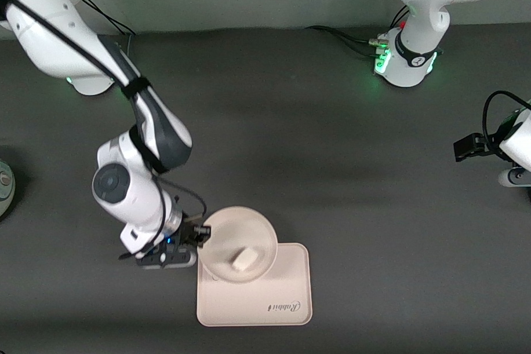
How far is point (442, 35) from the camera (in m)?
1.04
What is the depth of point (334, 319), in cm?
98.9
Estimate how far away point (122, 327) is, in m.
1.00
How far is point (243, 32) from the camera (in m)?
1.32
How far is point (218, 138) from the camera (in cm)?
119.3
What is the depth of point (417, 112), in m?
1.19
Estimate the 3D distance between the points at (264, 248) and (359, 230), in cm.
30.5
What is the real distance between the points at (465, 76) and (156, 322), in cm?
122.6
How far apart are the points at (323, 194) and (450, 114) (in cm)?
48.8
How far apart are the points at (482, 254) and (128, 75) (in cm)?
100.0
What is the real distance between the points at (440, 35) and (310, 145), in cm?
45.4
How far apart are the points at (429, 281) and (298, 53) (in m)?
0.82
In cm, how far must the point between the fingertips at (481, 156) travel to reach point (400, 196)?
37.1
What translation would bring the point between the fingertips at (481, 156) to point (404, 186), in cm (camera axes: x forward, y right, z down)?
37.5, 1.5, 4.4
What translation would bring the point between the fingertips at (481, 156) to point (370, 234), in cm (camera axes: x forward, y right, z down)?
33.0, -9.9, 18.1
